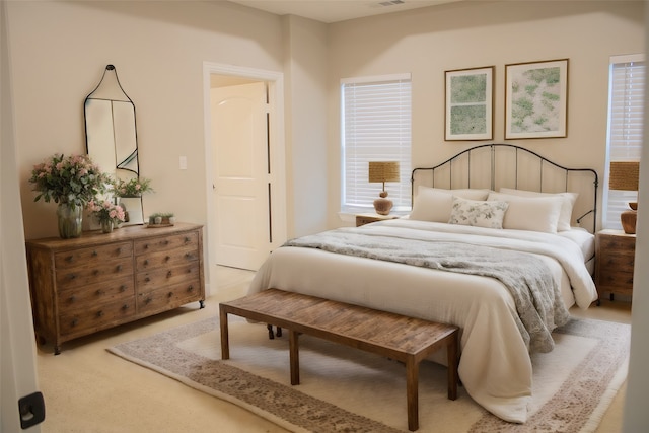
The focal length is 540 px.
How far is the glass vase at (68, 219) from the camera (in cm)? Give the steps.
Endpoints: (66, 203), (66, 239)
Physical size ≈ 24.3 cm
Size in the image = 239 - 203 = 36 px
Depth = focal length · physical size / size in the image = 540 · 24.3 / 36 = 364.5 cm
